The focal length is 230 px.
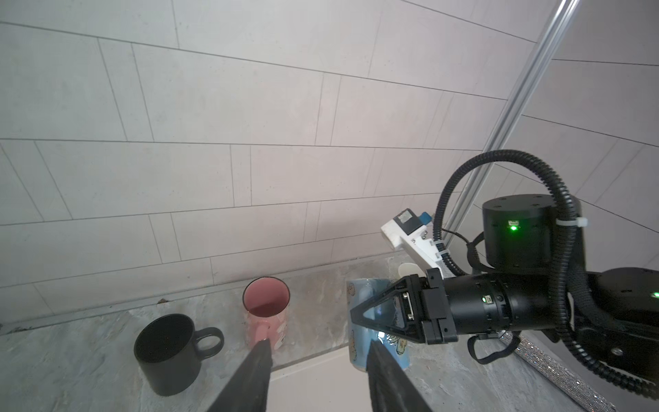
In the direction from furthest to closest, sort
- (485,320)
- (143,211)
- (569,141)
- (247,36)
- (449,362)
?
(569,141)
(449,362)
(143,211)
(247,36)
(485,320)

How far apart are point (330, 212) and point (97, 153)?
465 millimetres

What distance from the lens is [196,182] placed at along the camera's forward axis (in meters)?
0.454

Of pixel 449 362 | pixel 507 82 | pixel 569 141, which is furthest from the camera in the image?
pixel 507 82

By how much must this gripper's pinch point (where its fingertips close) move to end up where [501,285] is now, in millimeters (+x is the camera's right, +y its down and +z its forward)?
(185, 16, 140)

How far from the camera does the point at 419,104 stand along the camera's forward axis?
53.9cm

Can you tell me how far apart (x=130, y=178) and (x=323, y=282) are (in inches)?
18.28

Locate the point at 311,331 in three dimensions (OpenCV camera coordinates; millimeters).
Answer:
(-18, 234, 502)

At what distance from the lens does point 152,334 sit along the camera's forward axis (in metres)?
0.379

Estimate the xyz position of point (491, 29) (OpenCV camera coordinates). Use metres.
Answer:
(0.376, -0.382, 0.505)

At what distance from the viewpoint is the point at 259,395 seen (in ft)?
0.243

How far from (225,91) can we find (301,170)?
20.4 cm

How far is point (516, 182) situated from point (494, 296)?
58.2cm

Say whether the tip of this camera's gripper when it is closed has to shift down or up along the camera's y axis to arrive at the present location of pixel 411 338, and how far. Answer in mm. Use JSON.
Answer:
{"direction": "down", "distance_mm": 71}

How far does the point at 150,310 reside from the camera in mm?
490

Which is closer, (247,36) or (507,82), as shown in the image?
(247,36)

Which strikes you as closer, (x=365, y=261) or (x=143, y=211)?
(x=143, y=211)

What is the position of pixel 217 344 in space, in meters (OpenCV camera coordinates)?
(-0.190, 0.221, 0.426)

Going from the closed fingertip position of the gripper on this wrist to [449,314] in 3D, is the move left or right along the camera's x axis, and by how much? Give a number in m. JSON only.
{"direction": "right", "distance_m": 0.128}

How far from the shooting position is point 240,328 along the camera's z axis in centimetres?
48.6

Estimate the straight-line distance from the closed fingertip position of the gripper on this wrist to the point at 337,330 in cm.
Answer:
45.9

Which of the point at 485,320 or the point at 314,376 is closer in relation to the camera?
the point at 485,320

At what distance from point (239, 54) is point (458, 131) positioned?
0.568 m

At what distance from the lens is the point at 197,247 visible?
1.720 ft

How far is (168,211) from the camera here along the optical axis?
1.517 ft

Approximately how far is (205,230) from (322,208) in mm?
278

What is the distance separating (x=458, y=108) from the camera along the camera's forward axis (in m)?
0.582
